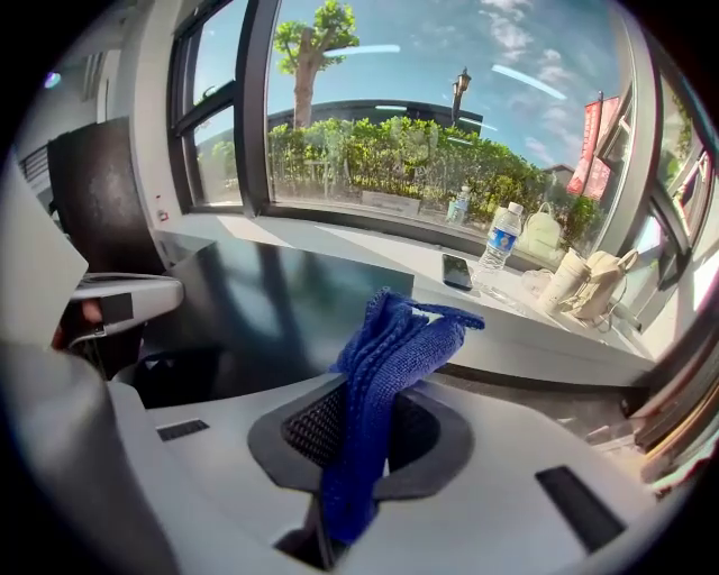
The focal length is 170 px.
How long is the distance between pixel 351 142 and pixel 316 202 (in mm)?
309

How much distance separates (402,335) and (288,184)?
91.8 cm

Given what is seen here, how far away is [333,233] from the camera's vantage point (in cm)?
60.1

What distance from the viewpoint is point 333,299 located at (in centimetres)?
19.9

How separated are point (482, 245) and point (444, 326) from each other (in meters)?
0.627

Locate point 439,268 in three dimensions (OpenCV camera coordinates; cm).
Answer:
(21.5, -6.5, 46.9)

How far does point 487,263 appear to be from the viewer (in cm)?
37.1

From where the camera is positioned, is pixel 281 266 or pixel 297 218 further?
pixel 297 218

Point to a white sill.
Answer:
[528,326]

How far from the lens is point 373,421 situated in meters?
0.074

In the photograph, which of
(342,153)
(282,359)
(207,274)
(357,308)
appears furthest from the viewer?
(342,153)

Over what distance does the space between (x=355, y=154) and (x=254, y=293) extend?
2.200ft

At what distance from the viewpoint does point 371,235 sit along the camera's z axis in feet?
1.998

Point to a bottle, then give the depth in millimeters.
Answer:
(498, 254), 339 millimeters

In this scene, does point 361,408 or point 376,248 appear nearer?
point 361,408

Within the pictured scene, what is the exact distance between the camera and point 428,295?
1.306 feet

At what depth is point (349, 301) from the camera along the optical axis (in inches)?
7.80

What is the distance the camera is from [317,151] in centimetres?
58.8

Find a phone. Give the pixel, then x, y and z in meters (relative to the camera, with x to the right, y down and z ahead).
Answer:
[457,271], at (0.264, -0.058, 0.453)

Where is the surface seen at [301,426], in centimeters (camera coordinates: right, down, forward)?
(-2.8, 5.9, 6.0)
